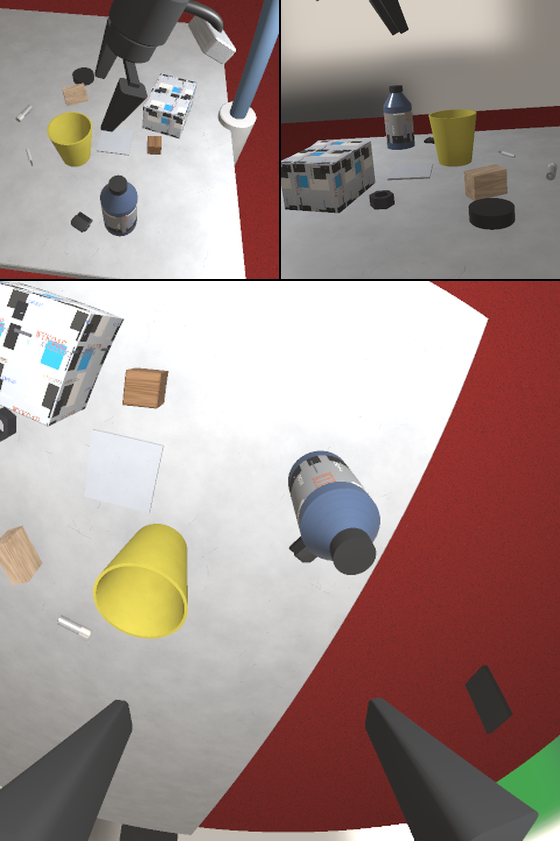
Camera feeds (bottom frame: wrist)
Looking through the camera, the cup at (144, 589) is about 0.362 m away.
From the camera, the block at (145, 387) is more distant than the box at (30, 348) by 0.071 m.
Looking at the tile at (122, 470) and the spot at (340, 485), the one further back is the tile at (122, 470).
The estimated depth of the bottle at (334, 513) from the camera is 0.245 m.
